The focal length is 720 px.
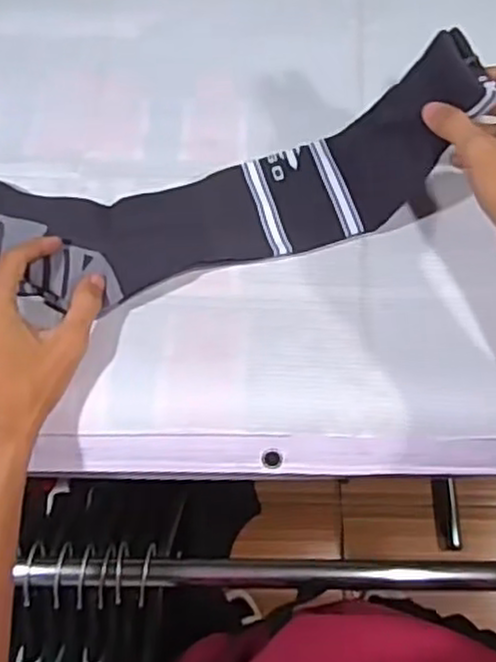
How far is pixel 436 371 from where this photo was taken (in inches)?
20.73

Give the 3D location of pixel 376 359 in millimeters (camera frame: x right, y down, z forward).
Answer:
(94, 18, 531)

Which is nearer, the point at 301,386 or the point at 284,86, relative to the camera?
the point at 301,386

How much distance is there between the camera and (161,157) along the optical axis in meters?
0.601

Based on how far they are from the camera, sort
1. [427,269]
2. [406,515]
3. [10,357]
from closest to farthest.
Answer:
[10,357] < [427,269] < [406,515]

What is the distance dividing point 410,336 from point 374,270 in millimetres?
59

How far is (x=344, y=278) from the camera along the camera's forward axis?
557 millimetres

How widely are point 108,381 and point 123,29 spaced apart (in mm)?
330

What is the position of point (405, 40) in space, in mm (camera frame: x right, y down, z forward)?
(142, -260, 602)

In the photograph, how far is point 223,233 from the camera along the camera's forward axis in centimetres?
56.5

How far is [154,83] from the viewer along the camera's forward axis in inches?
24.26

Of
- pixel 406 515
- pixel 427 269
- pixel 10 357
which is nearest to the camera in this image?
pixel 10 357

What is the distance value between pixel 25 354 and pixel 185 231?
0.151 m

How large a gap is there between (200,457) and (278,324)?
0.355 feet

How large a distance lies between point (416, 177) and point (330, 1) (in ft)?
0.657

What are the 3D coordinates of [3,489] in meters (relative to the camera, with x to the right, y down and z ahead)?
(-0.152, 0.094, 0.482)

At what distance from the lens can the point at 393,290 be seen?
55.1cm

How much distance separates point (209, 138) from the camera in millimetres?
602

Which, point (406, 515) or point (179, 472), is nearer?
point (179, 472)

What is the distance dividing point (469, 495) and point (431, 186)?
0.974 meters

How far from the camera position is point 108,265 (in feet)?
1.822

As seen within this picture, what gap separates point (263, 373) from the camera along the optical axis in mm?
532

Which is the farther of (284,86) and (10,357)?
(284,86)
